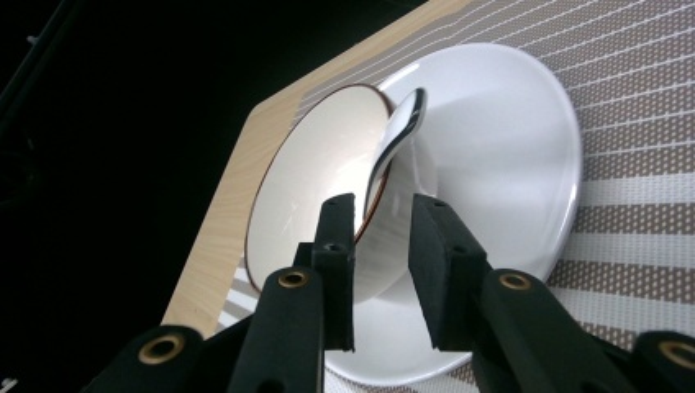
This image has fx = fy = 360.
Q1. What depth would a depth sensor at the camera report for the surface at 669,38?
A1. About 14.5 centimetres

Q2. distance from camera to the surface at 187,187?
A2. About 107.2 centimetres

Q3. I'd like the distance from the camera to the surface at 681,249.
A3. About 11.5 centimetres

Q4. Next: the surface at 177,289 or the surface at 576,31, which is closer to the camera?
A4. The surface at 576,31

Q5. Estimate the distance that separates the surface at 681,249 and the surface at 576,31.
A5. About 12.0 centimetres

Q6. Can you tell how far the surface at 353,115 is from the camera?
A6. About 19.2 centimetres

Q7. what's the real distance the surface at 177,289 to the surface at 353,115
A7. About 43.6 centimetres

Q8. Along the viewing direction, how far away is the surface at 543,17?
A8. About 20.0 centimetres

